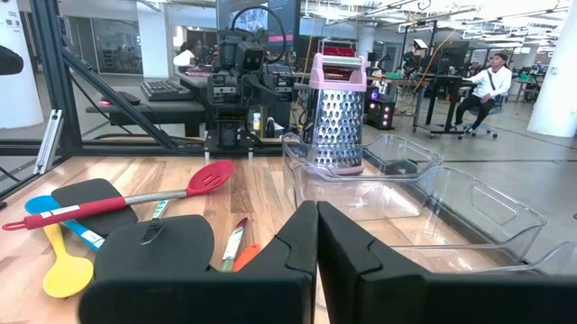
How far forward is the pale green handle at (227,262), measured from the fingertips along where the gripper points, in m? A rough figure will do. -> 0.19 metres in the pointing direction.
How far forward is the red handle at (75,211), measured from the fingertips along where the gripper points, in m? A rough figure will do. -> 0.24 metres in the pointing direction.
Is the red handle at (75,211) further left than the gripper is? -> Yes.
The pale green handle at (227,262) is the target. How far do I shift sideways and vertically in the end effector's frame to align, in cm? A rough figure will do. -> Aligning the claw with the pale green handle at (227,262) in the gripper's own frame takes 9 centimetres left and 18 centimetres down.
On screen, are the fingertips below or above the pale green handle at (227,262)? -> The fingertips appear above the pale green handle at (227,262) in the frame.
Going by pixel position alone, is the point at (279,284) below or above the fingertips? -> The point at (279,284) appears below the fingertips in the picture.
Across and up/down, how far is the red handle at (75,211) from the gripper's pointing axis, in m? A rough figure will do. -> To center the red handle at (75,211) on the tool axis, the gripper moves 0.29 metres left and 0.14 metres down.
